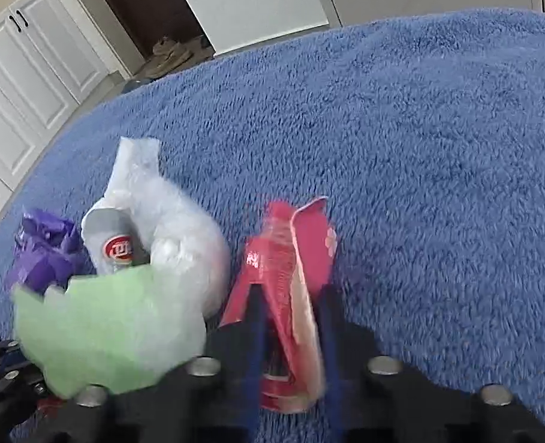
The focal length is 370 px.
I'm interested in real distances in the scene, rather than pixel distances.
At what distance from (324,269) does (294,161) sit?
0.282 feet

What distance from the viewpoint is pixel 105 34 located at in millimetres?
2003

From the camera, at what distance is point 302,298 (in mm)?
115

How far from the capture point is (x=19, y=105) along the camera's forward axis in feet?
5.47

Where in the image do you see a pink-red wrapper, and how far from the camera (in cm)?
(291, 265), 12.8 cm

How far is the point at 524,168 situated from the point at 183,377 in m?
0.15

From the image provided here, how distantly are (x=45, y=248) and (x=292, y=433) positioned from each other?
0.593ft

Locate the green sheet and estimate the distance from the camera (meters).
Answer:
[105,325], 0.116 meters

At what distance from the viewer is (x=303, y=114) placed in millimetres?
216

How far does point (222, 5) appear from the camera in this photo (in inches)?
49.81

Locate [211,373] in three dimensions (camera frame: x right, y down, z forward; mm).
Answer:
(-14, 34, 78)

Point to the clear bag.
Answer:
(172, 229)

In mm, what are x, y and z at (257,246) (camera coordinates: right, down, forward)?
(-6, 9, 138)

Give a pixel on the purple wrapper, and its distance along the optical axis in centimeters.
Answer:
(42,250), 19.5 centimeters

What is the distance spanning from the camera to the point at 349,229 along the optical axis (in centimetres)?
15.4

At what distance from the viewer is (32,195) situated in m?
0.37

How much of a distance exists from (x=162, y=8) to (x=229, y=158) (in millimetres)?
2239

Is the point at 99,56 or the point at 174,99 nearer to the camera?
the point at 174,99

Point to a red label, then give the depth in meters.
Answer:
[115,244], 0.166 meters

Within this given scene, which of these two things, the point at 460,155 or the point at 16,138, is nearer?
the point at 460,155

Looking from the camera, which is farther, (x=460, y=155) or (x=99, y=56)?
(x=99, y=56)

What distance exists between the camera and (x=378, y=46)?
8.95 inches
